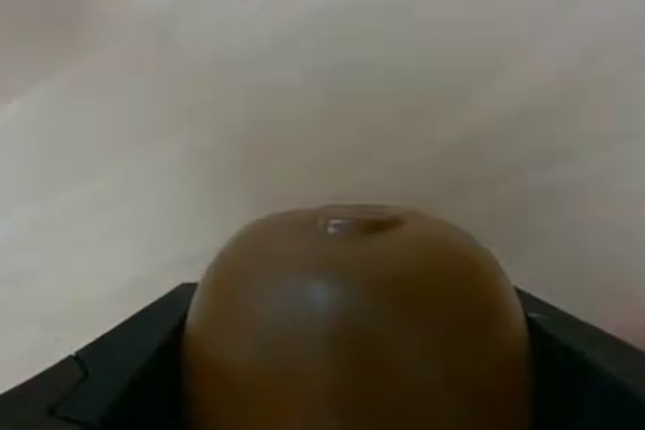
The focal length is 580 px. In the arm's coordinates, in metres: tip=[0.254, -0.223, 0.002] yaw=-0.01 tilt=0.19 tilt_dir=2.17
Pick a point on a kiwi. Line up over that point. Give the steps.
Kiwi: at (352, 357)
Going straight down, the gripper lands at: (329, 304)
Offset right in the image ≈ 0.004 m
Offset up in the image ≈ 0.010 m, after correcting for the viewing angle (in raw pixels, the point is below the landing spot)
Image right, in the arm's axes = (cos(yaw), sin(yaw)) = (cos(-0.01), sin(-0.01)) = (1.000, -0.010)
Image up, in the arm's axes = (-sin(yaw), cos(yaw)) = (0.010, 1.000)
Move = offset right × image right + offset up × image up = 0.004 × (1.000, -0.010) + 0.010 × (0.010, 1.000) = (0.004, 0.010) m
Target = tip + move = (0.254, -0.223) + (0.004, 0.010) = (0.258, -0.213) m
Distance to move = √(0.004² + 0.010²) = 0.011 m
Lined up already (within 0.02 m)? 0.011 < 0.02, so yes
